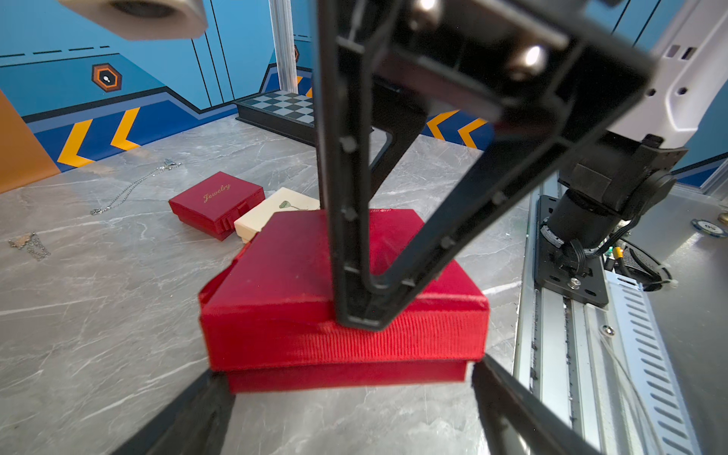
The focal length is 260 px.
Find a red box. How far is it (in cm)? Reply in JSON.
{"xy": [223, 196], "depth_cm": 34.2}
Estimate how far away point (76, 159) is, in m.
0.477
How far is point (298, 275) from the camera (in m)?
0.086
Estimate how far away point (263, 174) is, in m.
0.458
